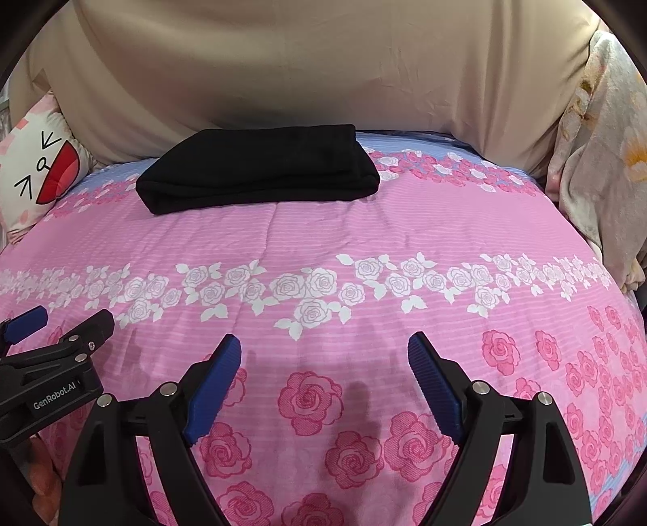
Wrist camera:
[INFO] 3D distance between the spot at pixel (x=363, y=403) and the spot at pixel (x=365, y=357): 30 mm.
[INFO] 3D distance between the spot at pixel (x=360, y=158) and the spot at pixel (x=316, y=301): 192 mm.
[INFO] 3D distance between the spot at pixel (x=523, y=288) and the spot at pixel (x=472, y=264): 61 mm.
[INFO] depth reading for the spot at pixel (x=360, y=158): 276 mm.
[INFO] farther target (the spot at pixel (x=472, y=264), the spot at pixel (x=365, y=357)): The spot at pixel (x=472, y=264).
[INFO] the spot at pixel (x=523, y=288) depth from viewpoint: 186 mm.
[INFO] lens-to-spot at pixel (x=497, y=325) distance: 160 mm.
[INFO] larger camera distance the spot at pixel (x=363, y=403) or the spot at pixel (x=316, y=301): The spot at pixel (x=316, y=301).
